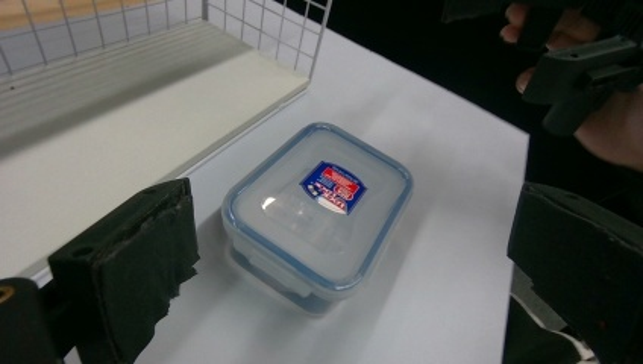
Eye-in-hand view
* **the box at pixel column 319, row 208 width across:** 9 cm.
